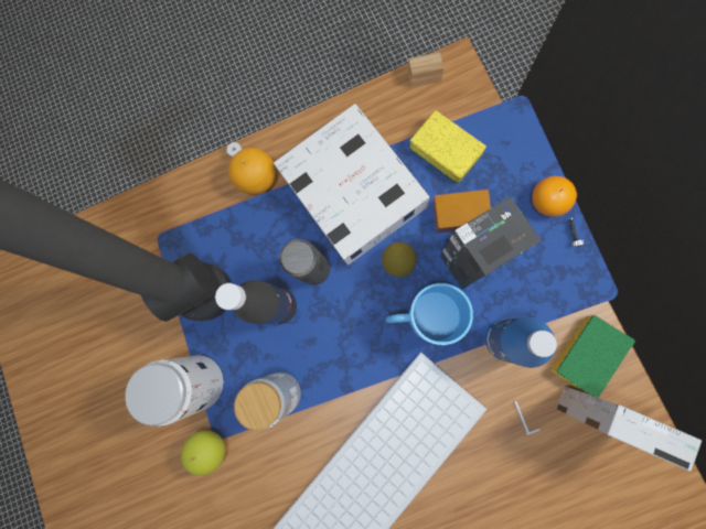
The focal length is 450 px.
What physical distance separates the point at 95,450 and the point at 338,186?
23.49 inches

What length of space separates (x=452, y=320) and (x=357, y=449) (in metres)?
0.249

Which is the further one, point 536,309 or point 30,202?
point 536,309

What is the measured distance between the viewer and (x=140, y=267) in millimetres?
542

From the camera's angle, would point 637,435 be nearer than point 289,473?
Yes

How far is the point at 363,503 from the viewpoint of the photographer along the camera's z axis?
0.681 m

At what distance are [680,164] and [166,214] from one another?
2.860 ft

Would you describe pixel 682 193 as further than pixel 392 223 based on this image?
Yes

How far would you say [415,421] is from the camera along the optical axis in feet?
2.265

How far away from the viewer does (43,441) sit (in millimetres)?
762

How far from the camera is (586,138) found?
95.3cm

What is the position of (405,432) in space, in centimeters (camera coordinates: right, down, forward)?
(8.0, 25.8, 69.0)

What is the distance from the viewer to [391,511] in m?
0.675

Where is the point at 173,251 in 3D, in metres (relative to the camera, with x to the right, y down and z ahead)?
(-0.314, -0.022, 0.787)

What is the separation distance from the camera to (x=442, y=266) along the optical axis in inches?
29.03

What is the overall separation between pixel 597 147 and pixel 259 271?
729 mm

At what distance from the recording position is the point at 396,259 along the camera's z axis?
690 millimetres

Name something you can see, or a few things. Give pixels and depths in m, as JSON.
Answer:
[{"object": "jar", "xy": [267, 400], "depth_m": 0.604}, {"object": "box", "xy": [488, 243], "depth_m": 0.542}, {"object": "ball", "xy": [398, 259], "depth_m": 0.689}, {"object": "block", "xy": [425, 69], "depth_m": 0.744}]
